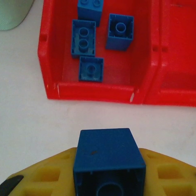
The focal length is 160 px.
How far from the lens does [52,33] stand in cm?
16.6

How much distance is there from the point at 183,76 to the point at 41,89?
8.39 inches

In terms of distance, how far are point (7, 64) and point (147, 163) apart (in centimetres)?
22.9

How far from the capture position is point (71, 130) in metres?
0.226

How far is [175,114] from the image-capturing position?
0.238m

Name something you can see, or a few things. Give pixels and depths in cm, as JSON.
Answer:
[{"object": "blue brick", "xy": [108, 159], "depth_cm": 6.7}]

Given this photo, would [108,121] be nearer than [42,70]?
No

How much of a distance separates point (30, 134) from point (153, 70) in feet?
0.582

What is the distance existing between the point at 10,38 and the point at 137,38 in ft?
0.582

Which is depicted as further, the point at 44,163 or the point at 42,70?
the point at 42,70

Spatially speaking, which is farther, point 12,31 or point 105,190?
point 12,31

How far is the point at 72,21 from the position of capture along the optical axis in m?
0.214

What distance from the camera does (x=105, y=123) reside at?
22.9 centimetres

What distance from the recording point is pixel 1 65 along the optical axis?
22.8cm

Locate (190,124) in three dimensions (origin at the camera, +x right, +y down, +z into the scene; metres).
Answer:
(0.143, 0.040, 0.238)

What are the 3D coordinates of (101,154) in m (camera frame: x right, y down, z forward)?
(0.002, 0.025, 0.071)

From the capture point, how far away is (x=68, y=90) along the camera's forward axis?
0.191m

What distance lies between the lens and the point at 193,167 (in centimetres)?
6.4
